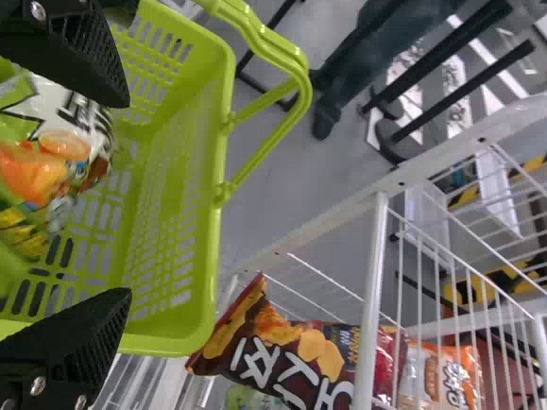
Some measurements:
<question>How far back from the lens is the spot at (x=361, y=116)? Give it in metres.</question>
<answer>about 2.301 metres</answer>
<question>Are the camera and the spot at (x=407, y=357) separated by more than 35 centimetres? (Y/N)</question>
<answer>Y</answer>
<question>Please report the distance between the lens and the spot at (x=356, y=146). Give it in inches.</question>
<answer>about 83.4 inches</answer>
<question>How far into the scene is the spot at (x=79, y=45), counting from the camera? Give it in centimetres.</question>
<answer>about 12.0 centimetres</answer>
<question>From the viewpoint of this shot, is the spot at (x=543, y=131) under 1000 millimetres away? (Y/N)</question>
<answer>N</answer>
